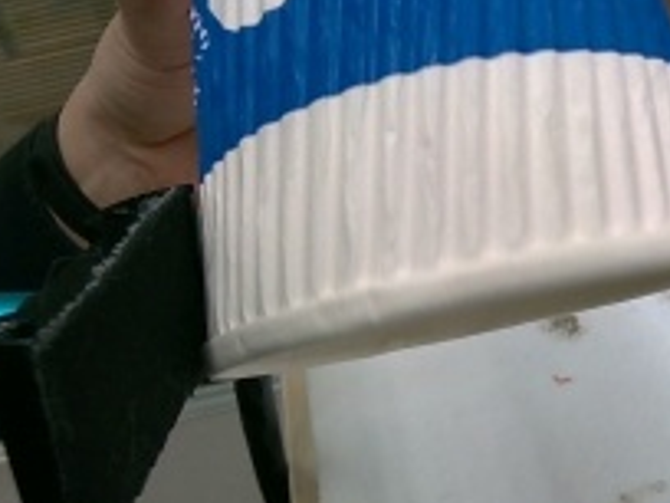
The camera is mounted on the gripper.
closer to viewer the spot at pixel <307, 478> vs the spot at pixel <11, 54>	The spot at pixel <307, 478>
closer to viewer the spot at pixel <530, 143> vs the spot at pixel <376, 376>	The spot at pixel <530, 143>
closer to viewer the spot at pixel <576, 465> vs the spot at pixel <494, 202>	The spot at pixel <494, 202>
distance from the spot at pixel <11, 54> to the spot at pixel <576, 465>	2.34 m
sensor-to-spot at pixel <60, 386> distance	0.07 m
